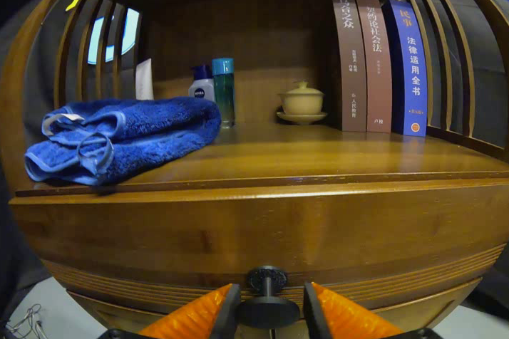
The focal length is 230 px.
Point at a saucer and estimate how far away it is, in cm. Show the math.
Location: (301, 119)
Edges: (279, 118), (322, 118)
Span in the image = 322 − 279 = 43 px
Physical span ≈ 6.9 cm
Distance = focal length × physical span / span in the image = 230 × 6.9 / 43 = 36.9 cm
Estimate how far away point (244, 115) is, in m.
0.430
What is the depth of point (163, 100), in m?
0.205
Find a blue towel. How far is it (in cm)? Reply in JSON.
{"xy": [115, 137], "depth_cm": 13.6}
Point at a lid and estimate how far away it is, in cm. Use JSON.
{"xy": [222, 63], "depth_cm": 30.7}
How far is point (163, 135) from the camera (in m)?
0.175
